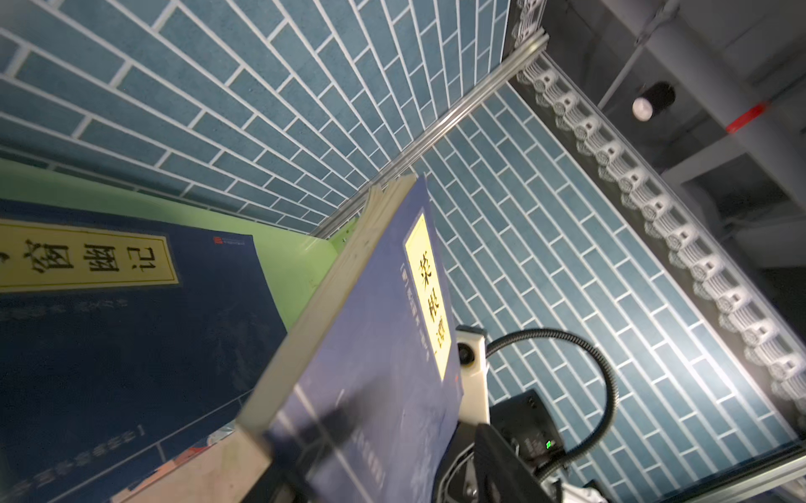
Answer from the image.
1. If you counted objects on each side of the photo's vertical midline, which side's count, right or left, would leave out the shelved navy book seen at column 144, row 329?
right
2. Which gripper side, left or right, should face the shelved navy book for a sideways push, as the camera sees it?
left
